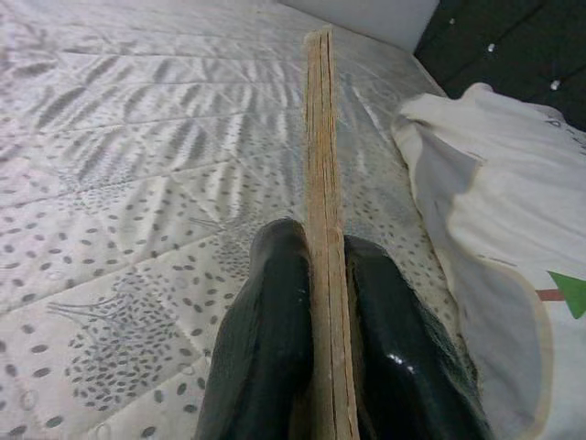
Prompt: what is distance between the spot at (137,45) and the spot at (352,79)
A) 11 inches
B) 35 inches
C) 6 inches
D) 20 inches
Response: D) 20 inches

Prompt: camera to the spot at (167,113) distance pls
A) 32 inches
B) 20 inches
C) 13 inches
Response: B) 20 inches

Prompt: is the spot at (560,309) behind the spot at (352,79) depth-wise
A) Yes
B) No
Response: B) No

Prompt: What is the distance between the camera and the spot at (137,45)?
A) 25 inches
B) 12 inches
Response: A) 25 inches

